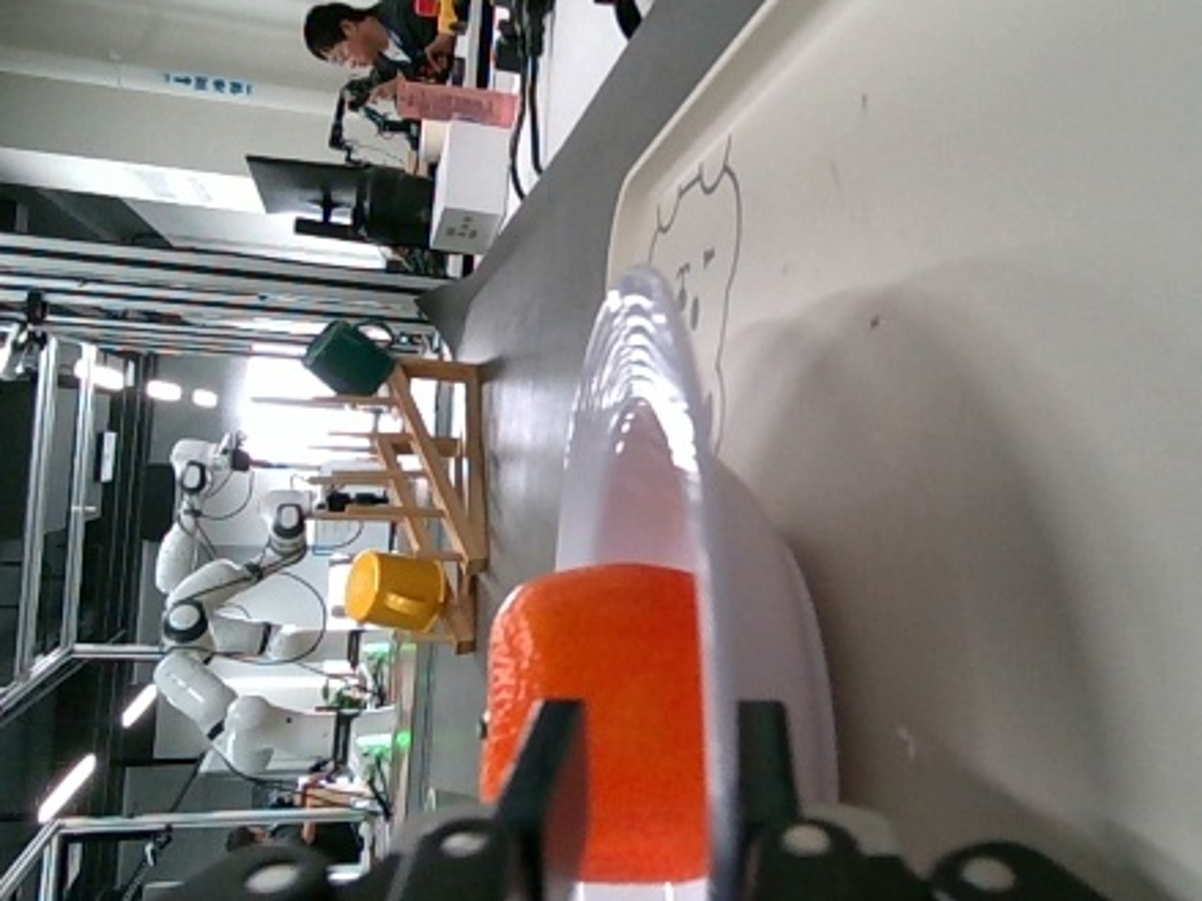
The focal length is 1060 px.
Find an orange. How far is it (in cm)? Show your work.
Position in the image: (601, 633)
Endpoints: (583, 568), (597, 880)
Size in the image = sqrt((597 - 583)^2 + (880 - 568)^2) = 312 px
Actual size: about 6.0 cm
Distance = focal length * actual size / size in the image = 1060 * 6.0 / 312 = 20.4 cm
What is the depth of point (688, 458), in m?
0.189
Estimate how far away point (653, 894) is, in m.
0.284
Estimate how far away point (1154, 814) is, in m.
0.125
